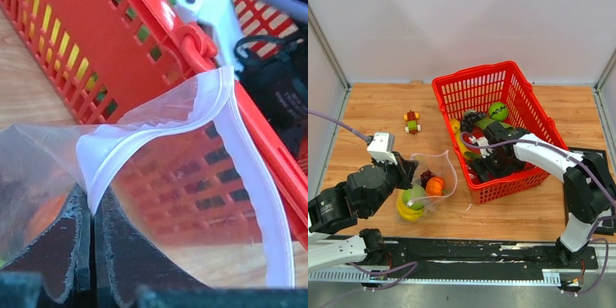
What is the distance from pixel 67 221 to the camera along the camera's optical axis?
0.11 meters

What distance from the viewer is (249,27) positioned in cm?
56.8

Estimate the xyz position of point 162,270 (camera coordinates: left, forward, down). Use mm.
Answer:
(-1, 82, 21)

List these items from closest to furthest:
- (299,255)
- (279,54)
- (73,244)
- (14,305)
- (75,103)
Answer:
(14,305)
(73,244)
(279,54)
(75,103)
(299,255)

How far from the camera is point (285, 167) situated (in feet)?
0.81

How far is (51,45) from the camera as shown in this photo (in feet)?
1.34

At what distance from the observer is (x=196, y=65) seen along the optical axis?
24.3 cm

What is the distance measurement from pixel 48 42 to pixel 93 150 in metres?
0.32

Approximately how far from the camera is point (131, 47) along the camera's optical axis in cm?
30.6

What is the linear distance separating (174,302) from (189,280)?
42mm

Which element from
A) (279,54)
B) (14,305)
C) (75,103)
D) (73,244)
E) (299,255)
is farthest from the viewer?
(299,255)

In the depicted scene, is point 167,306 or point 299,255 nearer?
point 167,306

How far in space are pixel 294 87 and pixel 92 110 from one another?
18.1 centimetres

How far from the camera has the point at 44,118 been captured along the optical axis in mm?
457

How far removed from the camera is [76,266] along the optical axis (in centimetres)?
8.4

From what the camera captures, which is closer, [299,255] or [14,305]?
[14,305]

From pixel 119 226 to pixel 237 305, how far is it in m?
0.07

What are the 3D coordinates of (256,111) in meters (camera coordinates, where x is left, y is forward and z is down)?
(-0.054, 0.249, -0.023)

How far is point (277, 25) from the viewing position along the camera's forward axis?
542mm

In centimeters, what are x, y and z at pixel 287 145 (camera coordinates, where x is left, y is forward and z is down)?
(-10.3, 36.5, -0.7)

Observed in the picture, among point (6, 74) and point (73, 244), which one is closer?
point (73, 244)

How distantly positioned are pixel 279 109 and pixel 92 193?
0.857ft

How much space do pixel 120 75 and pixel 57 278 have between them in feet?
0.90
